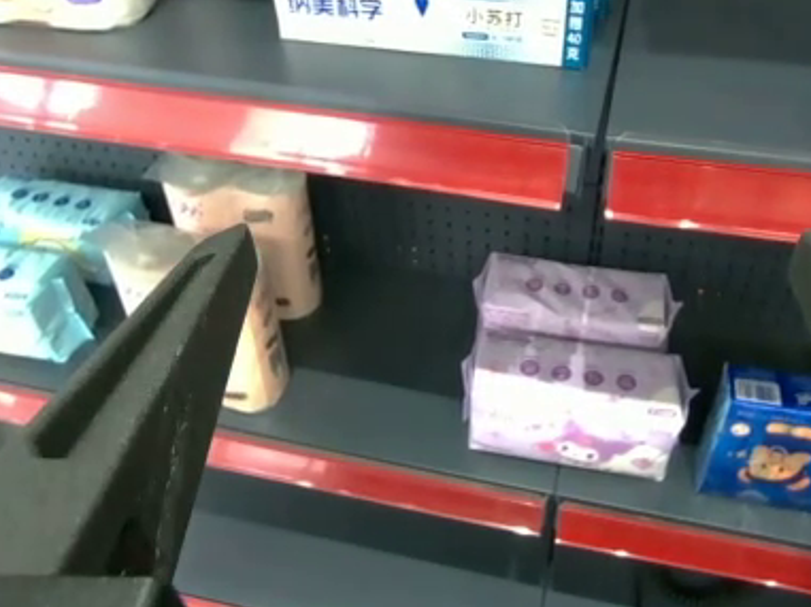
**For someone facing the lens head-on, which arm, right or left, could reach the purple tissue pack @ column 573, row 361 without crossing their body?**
Left

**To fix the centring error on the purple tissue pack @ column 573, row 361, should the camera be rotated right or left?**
Right

